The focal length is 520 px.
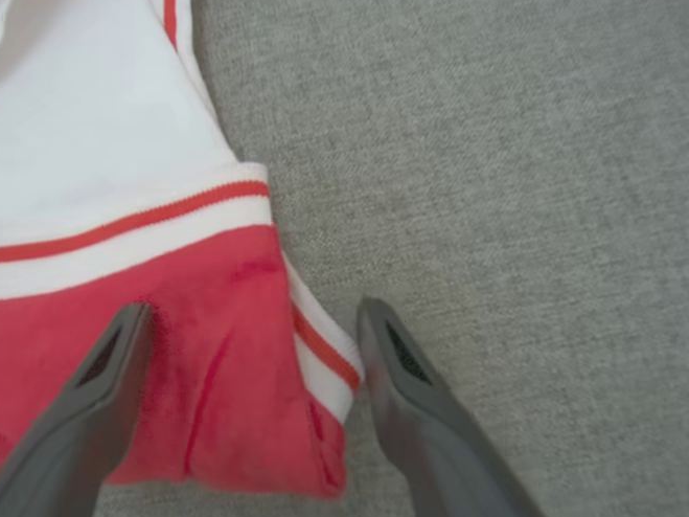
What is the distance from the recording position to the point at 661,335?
10.8 centimetres

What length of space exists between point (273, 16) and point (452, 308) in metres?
0.089

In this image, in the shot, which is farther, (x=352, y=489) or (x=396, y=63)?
(x=396, y=63)

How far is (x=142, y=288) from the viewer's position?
109 mm

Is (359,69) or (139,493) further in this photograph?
(359,69)

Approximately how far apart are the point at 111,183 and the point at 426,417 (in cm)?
8.9

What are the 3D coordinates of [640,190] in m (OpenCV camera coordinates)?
(0.061, -0.014, 0.118)

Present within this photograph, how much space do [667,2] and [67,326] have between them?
6.23 inches

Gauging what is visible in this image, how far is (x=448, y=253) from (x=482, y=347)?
2.1 cm

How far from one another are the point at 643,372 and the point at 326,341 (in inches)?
2.44

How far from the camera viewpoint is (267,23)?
0.138 meters

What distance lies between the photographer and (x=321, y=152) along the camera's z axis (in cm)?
12.4

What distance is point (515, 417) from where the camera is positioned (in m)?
0.105

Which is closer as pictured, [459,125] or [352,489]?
[352,489]

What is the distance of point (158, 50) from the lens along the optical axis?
5.02 inches

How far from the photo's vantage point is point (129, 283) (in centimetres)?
11.0

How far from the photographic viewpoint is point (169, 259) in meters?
0.110

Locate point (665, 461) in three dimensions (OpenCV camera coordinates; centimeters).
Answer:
(6.0, 3.8, 10.1)

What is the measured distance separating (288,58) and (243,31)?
0.051ft

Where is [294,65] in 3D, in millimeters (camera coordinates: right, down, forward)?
(-13, -48, 132)

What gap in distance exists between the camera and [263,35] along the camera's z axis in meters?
0.136
